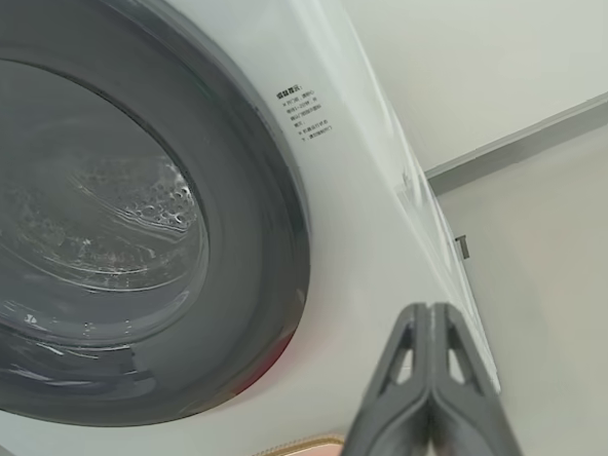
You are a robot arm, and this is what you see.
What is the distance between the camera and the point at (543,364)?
About 24.7 inches from the camera.
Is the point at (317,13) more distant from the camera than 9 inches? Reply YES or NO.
YES
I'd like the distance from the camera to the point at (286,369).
Close to 23.0 inches.
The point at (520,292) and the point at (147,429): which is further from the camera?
Probably the point at (520,292).
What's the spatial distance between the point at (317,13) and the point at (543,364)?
Close to 19.8 inches.
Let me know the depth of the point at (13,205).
It's about 22.3 inches away.
